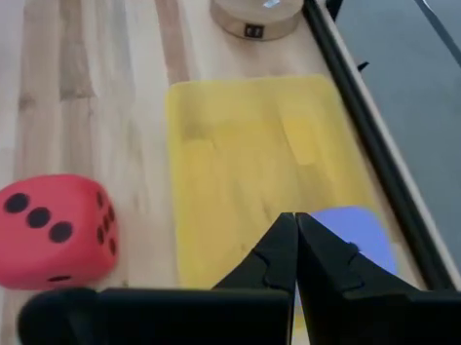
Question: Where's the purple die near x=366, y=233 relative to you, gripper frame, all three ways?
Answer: 7.6 cm to the right, then 9.1 cm down, then 14.1 cm forward.

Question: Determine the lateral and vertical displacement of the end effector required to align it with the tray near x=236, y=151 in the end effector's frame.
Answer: 4.6 cm to the left, then 5.8 cm down.

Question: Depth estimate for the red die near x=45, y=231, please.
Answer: Around 23.8 cm.

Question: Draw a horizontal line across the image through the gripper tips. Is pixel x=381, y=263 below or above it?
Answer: Below.

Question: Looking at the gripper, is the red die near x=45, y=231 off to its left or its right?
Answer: Left.

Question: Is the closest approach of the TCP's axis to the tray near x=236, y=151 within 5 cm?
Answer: No.

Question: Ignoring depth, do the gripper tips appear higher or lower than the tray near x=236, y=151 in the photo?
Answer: Lower.

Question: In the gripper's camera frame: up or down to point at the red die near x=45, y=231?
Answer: Down.

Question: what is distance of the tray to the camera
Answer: Around 38.4 cm.

